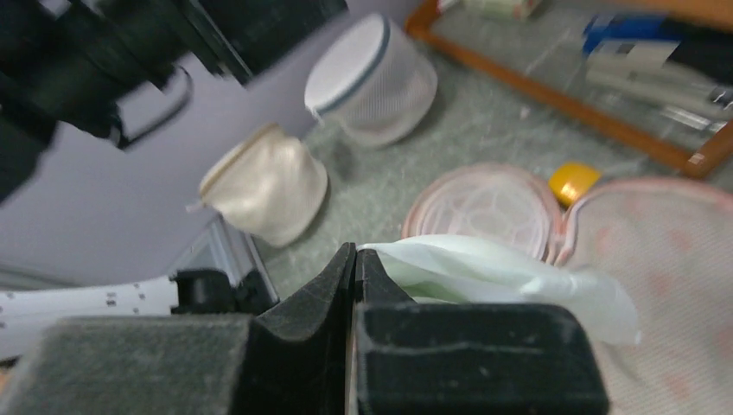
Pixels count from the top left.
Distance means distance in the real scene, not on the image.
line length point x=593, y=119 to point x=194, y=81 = 56.3 cm
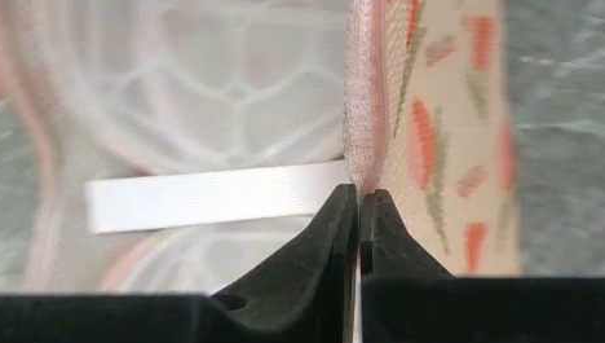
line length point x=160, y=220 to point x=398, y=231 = 17.4 cm
